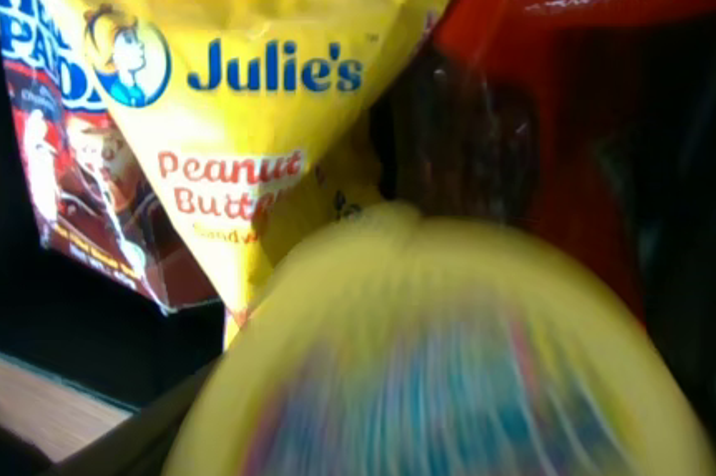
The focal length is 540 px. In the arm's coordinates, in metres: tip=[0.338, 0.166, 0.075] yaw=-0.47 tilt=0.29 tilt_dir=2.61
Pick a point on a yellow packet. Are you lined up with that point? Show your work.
Yellow packet: pixel (246, 12)
Spot straight below the gripper: (508, 196)
Gap right in the picture ≈ -0.024 m
Gap up in the picture ≈ 0.063 m
Picture right, in the arm's axes = (cos(yaw), sin(yaw)) = (cos(-0.47), sin(-0.47)) = (0.892, -0.453)
Picture up, in the arm's axes = (-sin(yaw), cos(yaw)) = (0.453, 0.892)
Move = gap right × picture right + gap up × picture up = -0.024 × (0.892, -0.453) + 0.063 × (0.453, 0.892) = (0.007, 0.067) m
Target = tip + move = (0.338, 0.166) + (0.007, 0.067) = (0.345, 0.233) m
Distance to move = √(0.007² + 0.067²) = 0.067 m
Lined up (within 0.02 m)? 0.067 ≥ 0.02, so no
